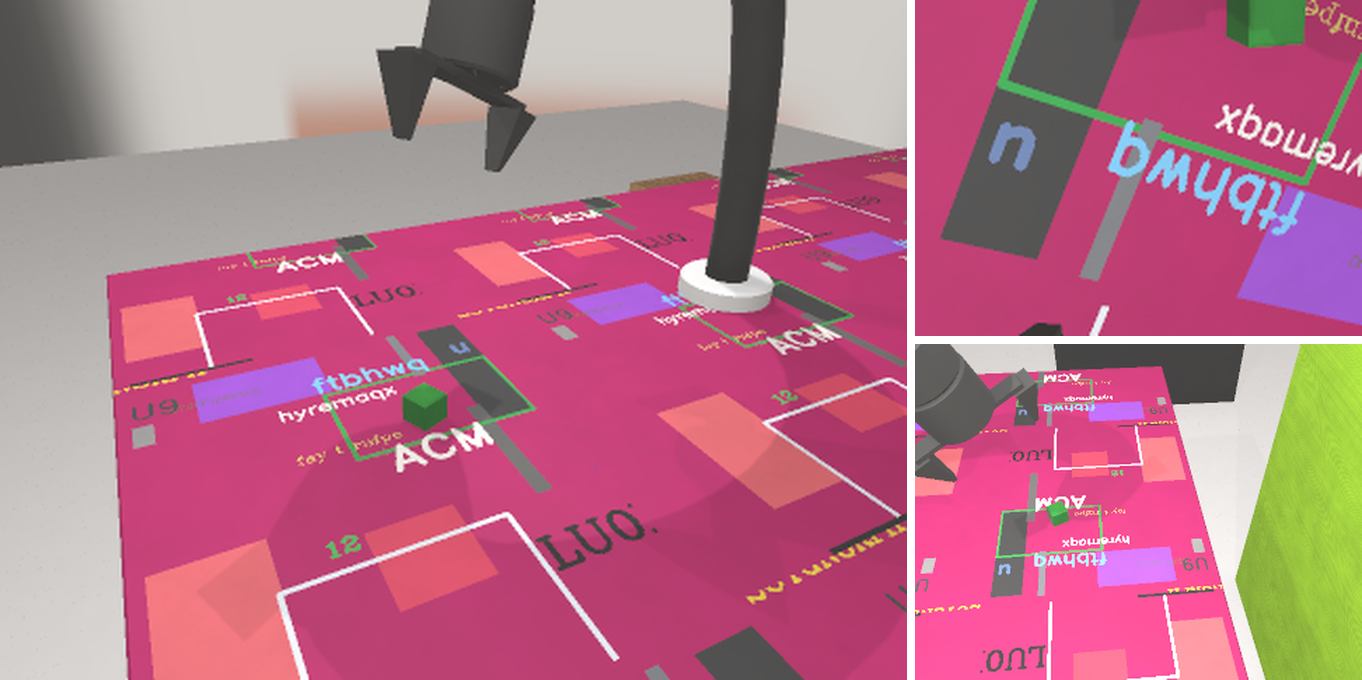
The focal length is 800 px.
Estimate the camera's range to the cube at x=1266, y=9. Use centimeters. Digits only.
29.2
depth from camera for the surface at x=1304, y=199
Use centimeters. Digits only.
35.7
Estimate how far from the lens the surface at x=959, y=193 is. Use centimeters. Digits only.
30.6
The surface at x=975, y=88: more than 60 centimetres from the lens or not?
no
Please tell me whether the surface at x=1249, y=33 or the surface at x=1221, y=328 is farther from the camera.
surface at x=1221, y=328
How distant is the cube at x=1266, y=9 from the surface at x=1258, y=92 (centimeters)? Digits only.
4.7
